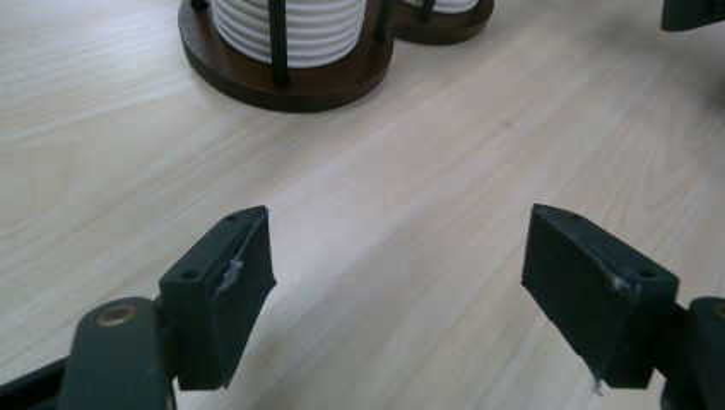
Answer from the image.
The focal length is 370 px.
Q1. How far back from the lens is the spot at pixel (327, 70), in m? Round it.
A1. That's 0.18 m.

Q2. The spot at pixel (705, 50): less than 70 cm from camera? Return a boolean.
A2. true

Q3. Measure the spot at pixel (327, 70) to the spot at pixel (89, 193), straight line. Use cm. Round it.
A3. About 11 cm.

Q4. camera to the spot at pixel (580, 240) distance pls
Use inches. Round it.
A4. Around 3 in.

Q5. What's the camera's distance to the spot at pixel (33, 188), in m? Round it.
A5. 0.13 m from the camera.

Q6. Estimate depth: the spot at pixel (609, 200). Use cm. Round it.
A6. Depth: 18 cm.

